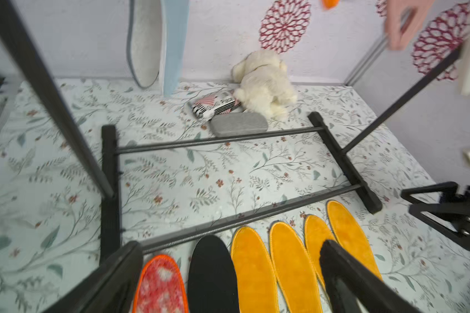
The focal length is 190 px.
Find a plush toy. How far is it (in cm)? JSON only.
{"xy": [266, 91], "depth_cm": 51.1}
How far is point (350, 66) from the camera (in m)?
0.893
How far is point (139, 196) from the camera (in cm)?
35.5
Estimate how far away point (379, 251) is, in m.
0.421
